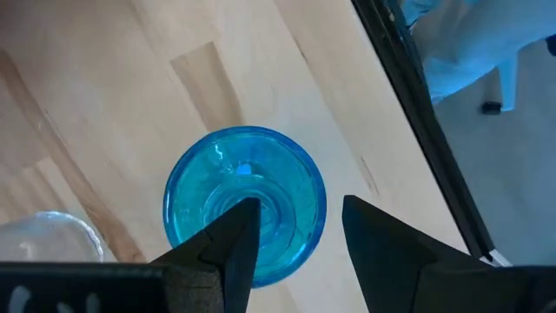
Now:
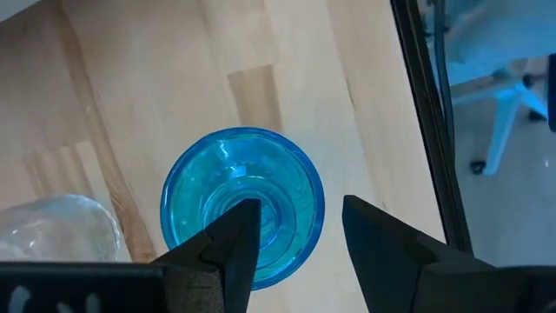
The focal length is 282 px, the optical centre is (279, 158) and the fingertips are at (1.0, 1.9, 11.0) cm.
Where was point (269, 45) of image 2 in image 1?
[205, 20]
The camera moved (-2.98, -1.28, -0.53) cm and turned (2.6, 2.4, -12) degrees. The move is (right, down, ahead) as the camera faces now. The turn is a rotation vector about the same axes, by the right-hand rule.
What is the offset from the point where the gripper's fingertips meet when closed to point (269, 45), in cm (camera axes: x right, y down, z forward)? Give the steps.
Same point in image 1: (205, 20)
Lens distortion: small
Corrected for the turn = (205, 20) rotated by (-2.6, -2.4, 12) degrees = (223, 21)
Shift in x = 223 - 269 = -46 px
Pixels from centre = 223 - 279 = -56 px
Depth = (focal length * move right - pixels from centre * move ahead) / shift = (282 * (-2.98) - (-56) * (-0.53)) / (-46) = (-840.36 - 29.68) / (-46) = -870.04 / (-46) = 18.9 cm
Right of the camera = (x - centre x) * depth / focal length = (269 - 279) * 18.9 / 282 = -0.7 cm
Down from the camera = (y - centre y) * depth / focal length = (45 - 158) * 18.9 / 282 = -7.6 cm
From the fingertips = (right, down, depth) - fingertips = (-0.7, -7.6, 18.9) - (1.0, 1.9, 11.0) = (-1.7, -9.5, 7.9) cm
Is that point where the fingertips would close? no
